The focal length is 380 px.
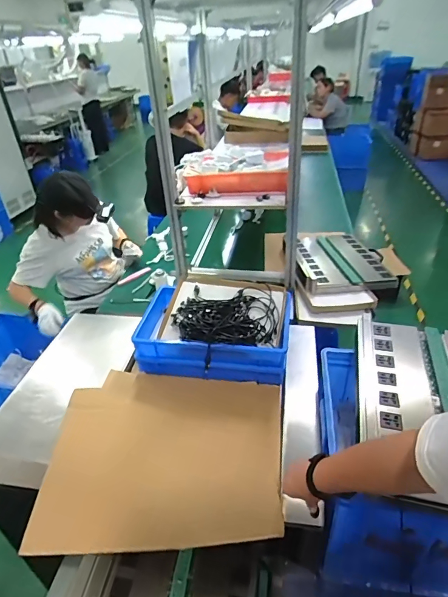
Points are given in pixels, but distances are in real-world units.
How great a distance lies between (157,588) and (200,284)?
792 mm

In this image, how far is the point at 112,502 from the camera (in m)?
0.79

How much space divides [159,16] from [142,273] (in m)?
1.25

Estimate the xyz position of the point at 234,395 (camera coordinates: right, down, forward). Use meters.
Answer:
(0.027, 0.259, 1.019)

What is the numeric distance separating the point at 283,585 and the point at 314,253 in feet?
3.84

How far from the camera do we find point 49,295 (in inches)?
70.54

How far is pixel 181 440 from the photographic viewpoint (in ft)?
2.97

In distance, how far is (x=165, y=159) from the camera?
4.410 feet

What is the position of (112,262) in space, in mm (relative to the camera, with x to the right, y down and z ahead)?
(-533, -172, 1813)

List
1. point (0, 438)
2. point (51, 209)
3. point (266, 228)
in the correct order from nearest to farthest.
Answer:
point (0, 438)
point (51, 209)
point (266, 228)

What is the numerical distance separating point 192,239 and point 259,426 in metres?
1.35

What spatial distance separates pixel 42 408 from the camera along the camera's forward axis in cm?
103.0

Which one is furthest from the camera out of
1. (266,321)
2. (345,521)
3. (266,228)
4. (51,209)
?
(266,228)

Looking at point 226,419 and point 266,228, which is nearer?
point 226,419

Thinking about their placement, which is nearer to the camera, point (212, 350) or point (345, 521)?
point (345, 521)

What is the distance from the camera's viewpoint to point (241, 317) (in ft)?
3.56

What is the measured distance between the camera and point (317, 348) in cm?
119.7

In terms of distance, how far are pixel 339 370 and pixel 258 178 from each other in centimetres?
74.0

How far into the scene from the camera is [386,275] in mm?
1460

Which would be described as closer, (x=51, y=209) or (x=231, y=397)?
(x=231, y=397)

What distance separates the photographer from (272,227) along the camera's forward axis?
2194 millimetres

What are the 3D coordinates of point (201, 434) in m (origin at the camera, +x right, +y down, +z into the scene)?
(-0.055, 0.328, 0.918)

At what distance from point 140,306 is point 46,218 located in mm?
544
